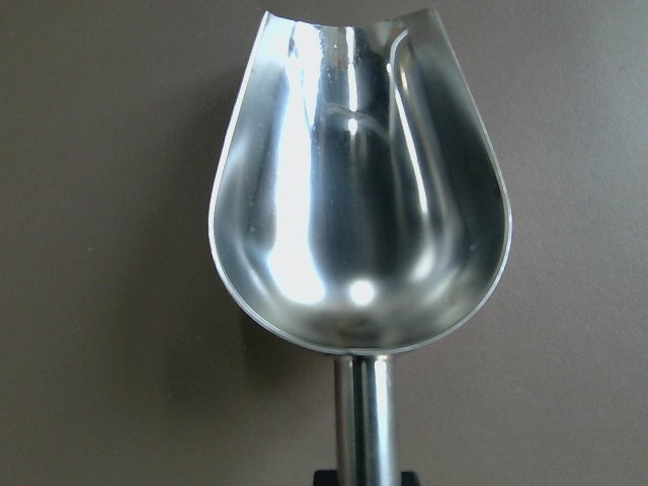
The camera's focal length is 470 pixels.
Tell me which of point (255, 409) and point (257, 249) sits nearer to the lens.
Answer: point (257, 249)
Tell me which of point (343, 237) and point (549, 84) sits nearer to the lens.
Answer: point (343, 237)
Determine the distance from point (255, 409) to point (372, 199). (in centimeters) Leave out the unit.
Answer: 9.5
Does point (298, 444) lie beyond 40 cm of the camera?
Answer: No
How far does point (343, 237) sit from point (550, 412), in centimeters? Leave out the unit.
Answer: 10.8
